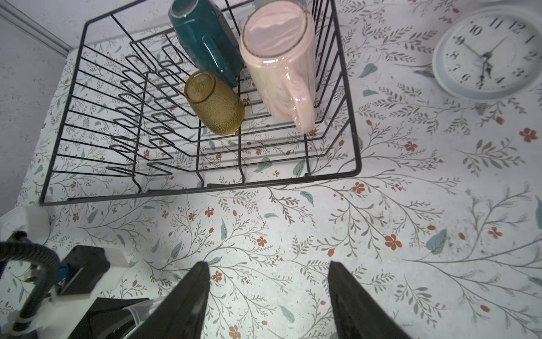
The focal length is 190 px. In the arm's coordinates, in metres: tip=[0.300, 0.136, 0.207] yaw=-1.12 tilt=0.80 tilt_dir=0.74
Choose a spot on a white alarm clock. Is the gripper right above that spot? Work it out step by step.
White alarm clock: at (488, 52)
Where the gripper would land: (308, 244)
Gap right in the picture ≈ 0.216 m
Gap up in the picture ≈ 0.199 m
Picture right, in the arm's axes = (cos(yaw), sin(yaw)) = (cos(-1.12), sin(-1.12)) = (0.436, -0.900)
Picture up, in the arm's axes = (-sin(yaw), cos(yaw)) = (0.900, 0.436)
Move = gap right × picture right + gap up × picture up = 0.216 × (0.436, -0.900) + 0.199 × (0.900, 0.436) = (0.273, -0.108) m
Goal = tip + move = (0.300, 0.136) + (0.273, -0.108) = (0.573, 0.028) m
Distance to move = √(0.273² + (-0.108)²) = 0.294 m
Lined up (within 0.02 m)? 0.294 ≥ 0.02, so no
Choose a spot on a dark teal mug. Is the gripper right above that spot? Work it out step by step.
Dark teal mug: at (206, 37)
Where the gripper would land: (308, 244)
Gap right in the picture ≈ -0.117 m
Gap up in the picture ≈ 0.262 m
Picture right, in the arm's axes = (cos(yaw), sin(yaw)) = (cos(-1.12), sin(-1.12)) = (0.436, -0.900)
Picture up, in the arm's axes = (-sin(yaw), cos(yaw)) = (0.900, 0.436)
Move = gap right × picture right + gap up × picture up = -0.117 × (0.436, -0.900) + 0.262 × (0.900, 0.436) = (0.185, 0.220) m
Goal = tip + move = (0.300, 0.136) + (0.185, 0.220) = (0.485, 0.356) m
Distance to move = √(0.185² + 0.220²) = 0.287 m
Lined up (within 0.02 m)? 0.287 ≥ 0.02, so no
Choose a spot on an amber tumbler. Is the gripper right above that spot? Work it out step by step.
Amber tumbler: at (215, 102)
Where the gripper would land: (308, 244)
Gap right in the picture ≈ -0.111 m
Gap up in the picture ≈ 0.178 m
Picture right, in the arm's axes = (cos(yaw), sin(yaw)) = (cos(-1.12), sin(-1.12)) = (0.436, -0.900)
Picture up, in the arm's axes = (-sin(yaw), cos(yaw)) = (0.900, 0.436)
Move = gap right × picture right + gap up × picture up = -0.111 × (0.436, -0.900) + 0.178 × (0.900, 0.436) = (0.112, 0.178) m
Goal = tip + move = (0.300, 0.136) + (0.112, 0.178) = (0.412, 0.314) m
Distance to move = √(0.112² + 0.178²) = 0.210 m
Lined up (within 0.02 m)? 0.210 ≥ 0.02, so no
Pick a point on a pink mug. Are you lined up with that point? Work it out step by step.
Pink mug: at (277, 36)
Where the gripper would land: (308, 244)
Gap right in the picture ≈ -0.008 m
Gap up in the picture ≈ 0.203 m
Picture right, in the arm's axes = (cos(yaw), sin(yaw)) = (cos(-1.12), sin(-1.12)) = (0.436, -0.900)
Picture up, in the arm's axes = (-sin(yaw), cos(yaw)) = (0.900, 0.436)
Move = gap right × picture right + gap up × picture up = -0.008 × (0.436, -0.900) + 0.203 × (0.900, 0.436) = (0.179, 0.096) m
Goal = tip + move = (0.300, 0.136) + (0.179, 0.096) = (0.479, 0.232) m
Distance to move = √(0.179² + 0.096²) = 0.203 m
Lined up (within 0.02 m)? 0.203 ≥ 0.02, so no
